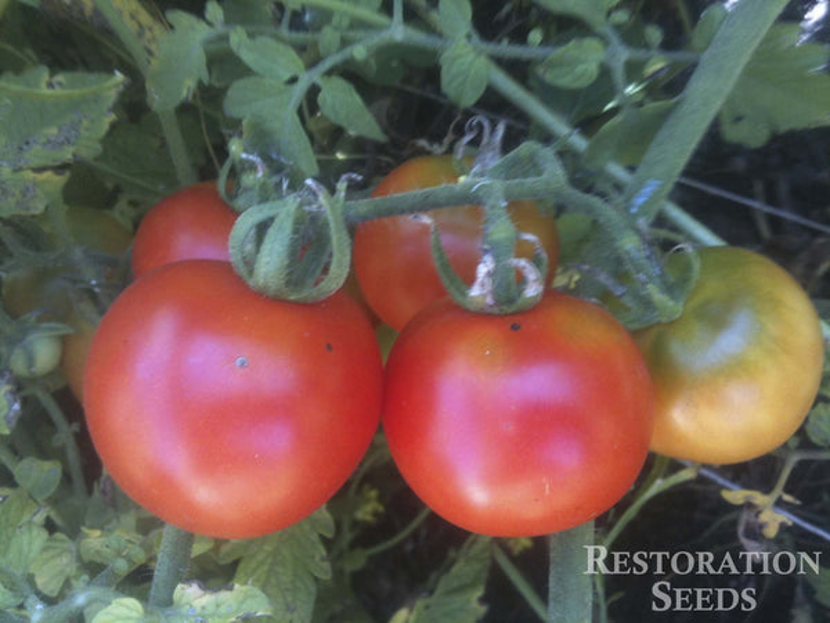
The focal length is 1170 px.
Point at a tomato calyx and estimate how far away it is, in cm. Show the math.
Location: (293, 244)
Opposite edges: (238, 273), (343, 219)
Span in pixels = sqrt((343 - 238)^2 + (273 - 219)^2) = 118 px
Real span ≈ 2.7 cm
Depth = focal length * real span / span in pixels = 1170 * 2.7 / 118 = 26.8 cm
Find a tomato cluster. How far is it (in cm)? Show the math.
Location: (443, 384)
Opposite edges: (89, 378), (819, 373)
Span in pixels = sqrt((819 - 89)^2 + (378 - 373)^2) = 730 px
Real span ≈ 16.5 cm
Depth = focal length * real span / span in pixels = 1170 * 16.5 / 730 = 26.4 cm
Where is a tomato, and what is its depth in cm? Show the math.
Location: (230, 399)
Opposite edges: (86, 371), (376, 427)
Span in pixels = sqrt((376 - 86)^2 + (427 - 371)^2) = 295 px
Real span ≈ 6.6 cm
Depth = focal length * real span / span in pixels = 1170 * 6.6 / 295 = 26.2 cm
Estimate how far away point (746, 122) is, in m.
0.325
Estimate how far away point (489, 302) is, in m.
0.268
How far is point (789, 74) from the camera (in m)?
0.306
